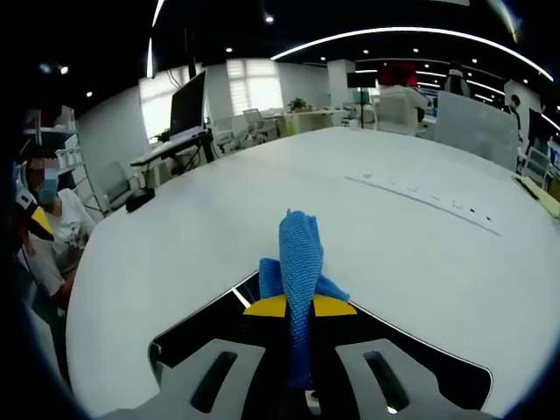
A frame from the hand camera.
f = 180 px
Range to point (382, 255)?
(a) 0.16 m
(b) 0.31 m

a

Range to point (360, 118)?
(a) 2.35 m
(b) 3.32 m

b

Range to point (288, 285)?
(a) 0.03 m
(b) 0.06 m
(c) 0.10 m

c

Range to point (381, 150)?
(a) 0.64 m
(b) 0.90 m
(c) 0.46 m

c

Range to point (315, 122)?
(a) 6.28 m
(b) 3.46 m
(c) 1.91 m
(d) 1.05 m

b

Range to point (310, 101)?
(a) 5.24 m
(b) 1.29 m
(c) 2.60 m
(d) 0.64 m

a

